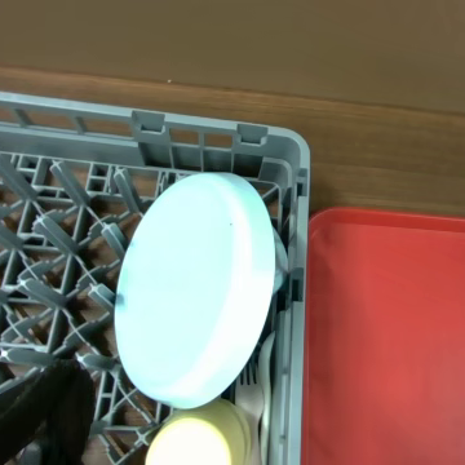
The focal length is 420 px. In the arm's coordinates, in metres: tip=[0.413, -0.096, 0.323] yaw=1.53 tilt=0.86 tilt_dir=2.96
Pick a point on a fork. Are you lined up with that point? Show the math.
Fork: pixel (248, 388)
Where the gripper would land if lowered straight down: (237, 398)
Offset right in the image ≈ 0.010 m
Offset up in the image ≈ 0.008 m
Image right, in the arm's axes = (cos(yaw), sin(yaw)) = (cos(1.53), sin(1.53)) = (0.041, 0.999)
Image up, in the arm's axes = (-sin(yaw), cos(yaw)) = (-0.999, 0.041)
Move = offset right × image right + offset up × image up = 0.010 × (0.041, 0.999) + 0.008 × (-0.999, 0.041) = (-0.008, 0.010) m
Target = tip + move = (0.413, -0.096) + (-0.008, 0.010) = (0.405, -0.086) m
Distance to move = √((-0.008)² + 0.010²) = 0.013 m
Lined up (within 0.02 m)? 0.013 < 0.02, so yes
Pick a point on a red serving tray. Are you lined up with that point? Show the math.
Red serving tray: pixel (432, 305)
Where the gripper would land if lowered straight down: (237, 398)
Offset right in the image ≈ 0.209 m
Offset up in the image ≈ 0.099 m
Image right, in the arm's axes = (cos(yaw), sin(yaw)) = (cos(1.53), sin(1.53)) = (0.041, 0.999)
Image up, in the arm's axes = (-sin(yaw), cos(yaw)) = (-0.999, 0.041)
Move = offset right × image right + offset up × image up = 0.209 × (0.041, 0.999) + 0.099 × (-0.999, 0.041) = (-0.090, 0.213) m
Target = tip + move = (0.413, -0.096) + (-0.090, 0.213) = (0.323, 0.117) m
Distance to move = √((-0.090)² + 0.213²) = 0.231 m
Lined up (within 0.02 m)? 0.231 ≥ 0.02, so no
